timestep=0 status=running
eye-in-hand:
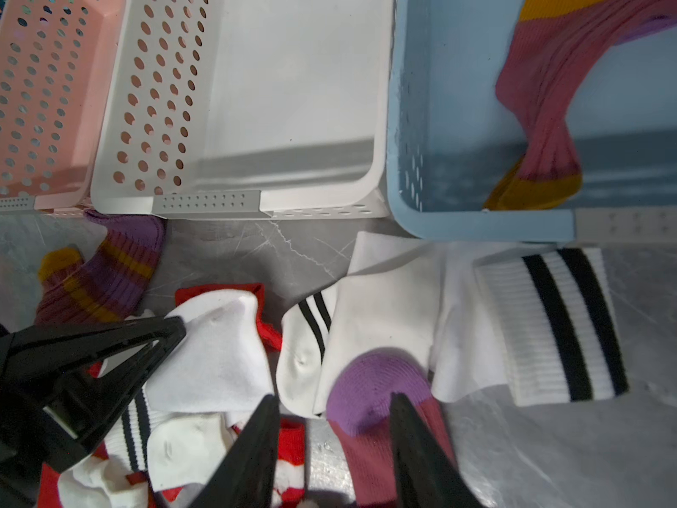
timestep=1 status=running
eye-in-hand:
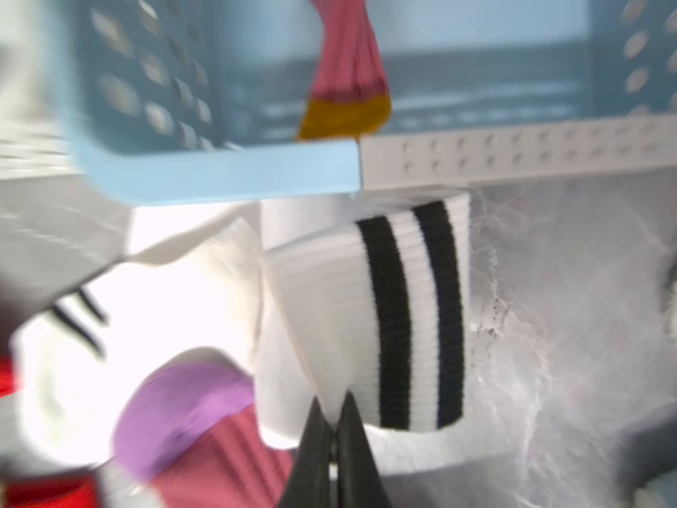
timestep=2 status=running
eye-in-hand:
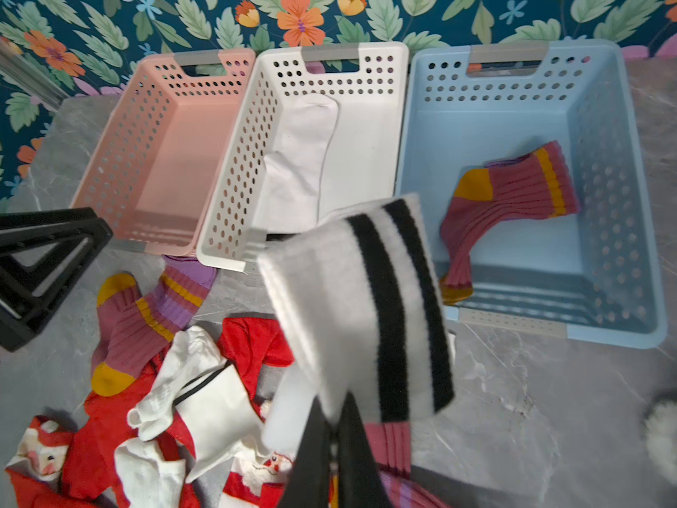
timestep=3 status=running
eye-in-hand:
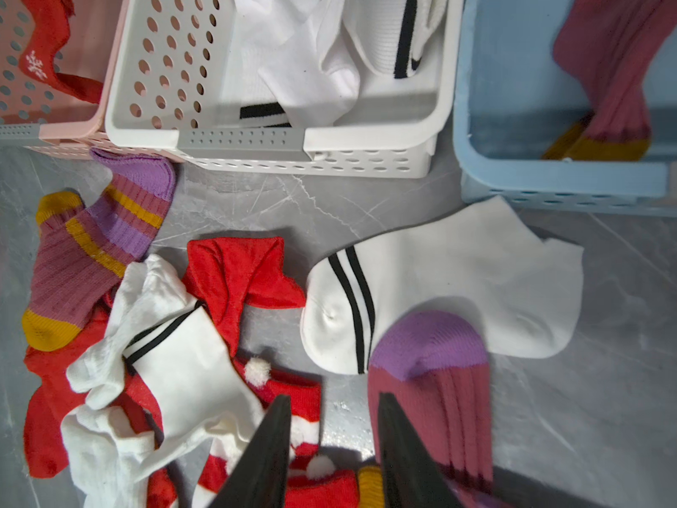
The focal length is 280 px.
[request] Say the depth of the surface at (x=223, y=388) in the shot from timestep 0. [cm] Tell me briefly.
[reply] It's roughly 21.0 cm from the lens.
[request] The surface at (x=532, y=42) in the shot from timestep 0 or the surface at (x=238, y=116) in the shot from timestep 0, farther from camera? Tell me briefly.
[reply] The surface at (x=238, y=116) in the shot from timestep 0 lies farther out.
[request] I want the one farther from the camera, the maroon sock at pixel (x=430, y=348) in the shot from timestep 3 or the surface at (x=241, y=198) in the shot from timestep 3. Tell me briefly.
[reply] The surface at (x=241, y=198) in the shot from timestep 3 is deeper.
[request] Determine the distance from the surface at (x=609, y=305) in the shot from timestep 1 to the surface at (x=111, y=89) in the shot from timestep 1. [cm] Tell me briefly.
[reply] About 23.6 cm, straight-line.
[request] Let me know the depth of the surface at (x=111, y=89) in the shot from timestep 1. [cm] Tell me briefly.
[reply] About 6.7 cm from the camera.
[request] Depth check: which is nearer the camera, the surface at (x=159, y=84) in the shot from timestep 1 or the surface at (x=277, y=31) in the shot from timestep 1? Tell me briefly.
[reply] the surface at (x=159, y=84) in the shot from timestep 1
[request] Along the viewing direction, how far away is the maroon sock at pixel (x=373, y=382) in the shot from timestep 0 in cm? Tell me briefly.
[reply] Depth: 17.6 cm.
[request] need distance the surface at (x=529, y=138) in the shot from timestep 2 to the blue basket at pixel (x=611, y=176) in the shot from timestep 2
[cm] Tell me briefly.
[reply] Estimated: 10.3 cm.
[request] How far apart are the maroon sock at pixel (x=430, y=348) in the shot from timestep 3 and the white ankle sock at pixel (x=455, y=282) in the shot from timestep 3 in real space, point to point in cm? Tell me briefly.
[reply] I'd say 4.3 cm.
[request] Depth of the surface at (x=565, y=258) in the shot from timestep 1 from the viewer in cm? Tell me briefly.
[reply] Somewhere near 16.1 cm.
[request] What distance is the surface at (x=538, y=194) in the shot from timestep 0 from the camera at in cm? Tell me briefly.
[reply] It's roughly 14.7 cm from the lens.
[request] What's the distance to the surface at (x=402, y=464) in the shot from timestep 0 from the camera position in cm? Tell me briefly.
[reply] About 7.9 cm from the camera.
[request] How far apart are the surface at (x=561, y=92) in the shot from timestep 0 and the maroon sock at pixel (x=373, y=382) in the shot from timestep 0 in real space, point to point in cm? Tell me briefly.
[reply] Roughly 17.0 cm in a straight line.
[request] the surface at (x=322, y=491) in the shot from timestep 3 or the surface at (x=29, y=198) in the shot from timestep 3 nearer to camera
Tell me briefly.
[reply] The surface at (x=322, y=491) in the shot from timestep 3, I think.
